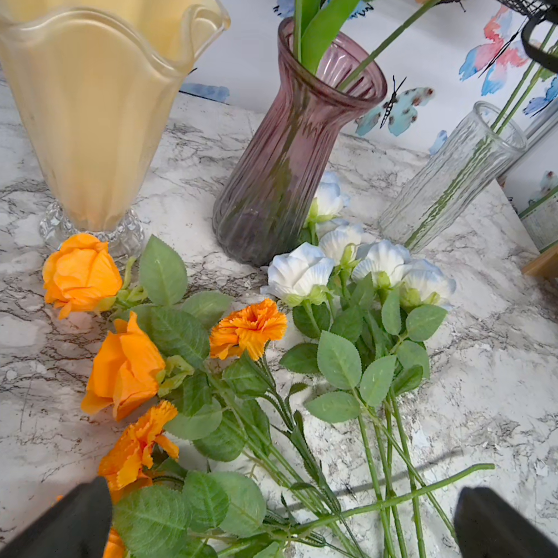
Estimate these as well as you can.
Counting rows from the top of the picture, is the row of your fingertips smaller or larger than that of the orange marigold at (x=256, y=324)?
larger

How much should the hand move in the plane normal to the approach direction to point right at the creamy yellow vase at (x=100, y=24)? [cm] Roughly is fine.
left: 9 centimeters and up: 11 centimeters

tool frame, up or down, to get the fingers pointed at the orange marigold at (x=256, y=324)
down

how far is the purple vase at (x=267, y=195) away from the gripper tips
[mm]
approx. 304 millimeters

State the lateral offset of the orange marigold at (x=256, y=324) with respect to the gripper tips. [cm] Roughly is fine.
left: 2 centimeters

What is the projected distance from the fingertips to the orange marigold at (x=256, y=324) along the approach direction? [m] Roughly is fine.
approx. 0.20 meters

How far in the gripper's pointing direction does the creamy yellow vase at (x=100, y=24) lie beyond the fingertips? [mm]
approx. 151 millimeters

